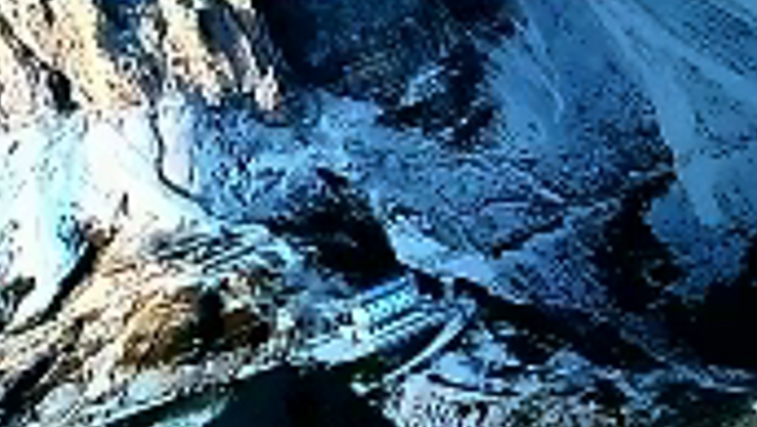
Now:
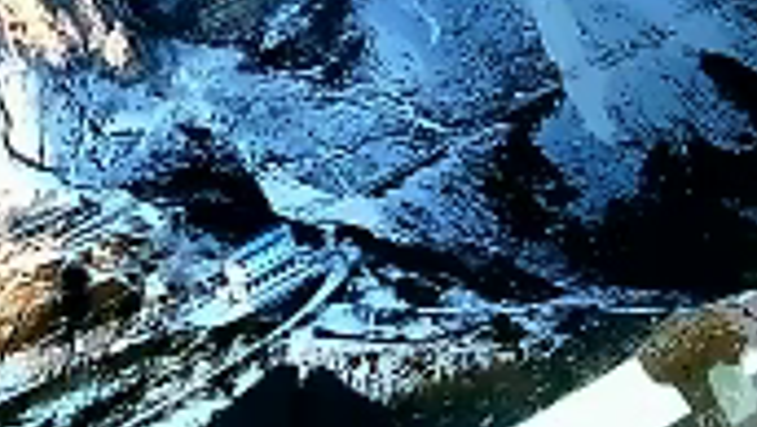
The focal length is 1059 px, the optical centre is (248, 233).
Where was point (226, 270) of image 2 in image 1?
[351, 311]
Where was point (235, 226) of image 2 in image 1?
[362, 270]
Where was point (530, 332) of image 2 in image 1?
[631, 399]
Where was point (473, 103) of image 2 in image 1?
[589, 177]
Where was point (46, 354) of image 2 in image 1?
[178, 372]
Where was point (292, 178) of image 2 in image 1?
[417, 230]
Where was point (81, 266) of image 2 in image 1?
[217, 292]
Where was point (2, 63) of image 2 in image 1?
[162, 96]
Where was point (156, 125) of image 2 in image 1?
[296, 167]
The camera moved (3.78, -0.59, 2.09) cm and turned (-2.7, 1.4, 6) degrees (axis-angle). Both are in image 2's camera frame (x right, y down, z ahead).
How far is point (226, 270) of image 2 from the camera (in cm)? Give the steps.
Same point in image 1: (351, 311)
Lens distortion: small
With the camera's turn undone = (351, 311) rotated by (2.7, -1.4, -6) degrees = (330, 251)
Disparity in x = 330 - 226 = 104 px
Pixels from centre = 330 - 248 = 82 px
Depth = (focal length * move right - pixels from centre * move ahead) / disparity = (1059 * 3.78 - 82 * 2.09) / 104 = (4003.02 - 171.38) / 104 = 3831.64 / 104 = 36.8 cm
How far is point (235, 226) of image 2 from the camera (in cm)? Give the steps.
Same point in image 1: (362, 270)
Lens distortion: small
With the camera's turn undone = (362, 270) rotated by (2.7, -1.4, -6) degrees = (337, 209)
Disparity in x = 337 - 235 = 102 px
Pixels from centre = 337 - 248 = 89 px
Depth = (focal length * move right - pixels from centre * move ahead) / disparity = (1059 * 3.78 - 89 * 2.09) / 102 = (4003.02 - 186.01) / 102 = 3817.01 / 102 = 37.4 cm
